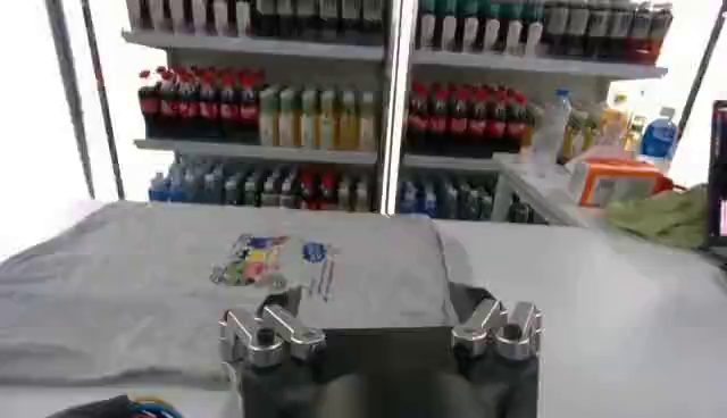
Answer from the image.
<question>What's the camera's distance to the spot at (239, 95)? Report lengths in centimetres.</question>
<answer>About 133 centimetres</answer>
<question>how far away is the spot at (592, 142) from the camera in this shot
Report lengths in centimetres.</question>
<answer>About 136 centimetres</answer>
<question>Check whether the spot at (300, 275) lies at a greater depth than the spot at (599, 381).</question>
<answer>Yes</answer>
